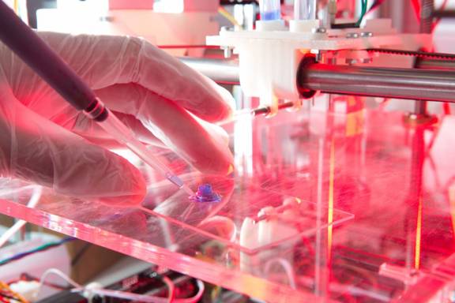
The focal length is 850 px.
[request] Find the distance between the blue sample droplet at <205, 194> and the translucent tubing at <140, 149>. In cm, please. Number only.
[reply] 4.0
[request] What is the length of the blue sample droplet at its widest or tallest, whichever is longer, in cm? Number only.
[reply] 1.5
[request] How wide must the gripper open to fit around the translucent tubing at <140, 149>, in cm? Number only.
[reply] 0.5
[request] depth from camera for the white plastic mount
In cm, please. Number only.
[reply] 44.7
